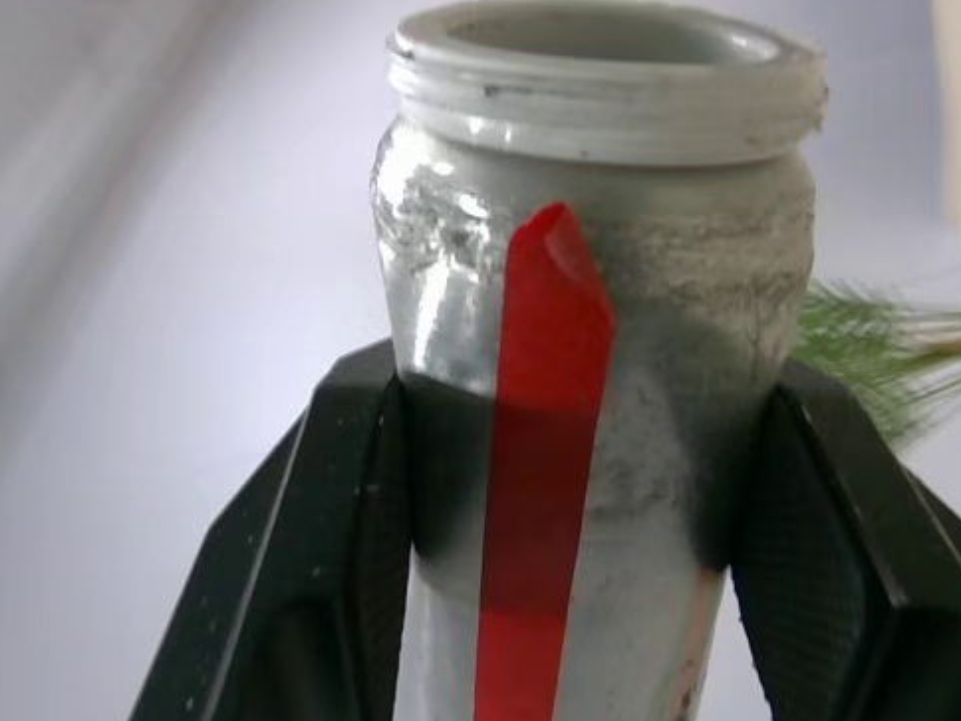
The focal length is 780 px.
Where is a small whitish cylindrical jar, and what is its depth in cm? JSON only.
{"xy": [658, 120], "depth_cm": 6.1}
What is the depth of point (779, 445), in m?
0.07
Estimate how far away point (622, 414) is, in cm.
6.9
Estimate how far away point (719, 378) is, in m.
0.07
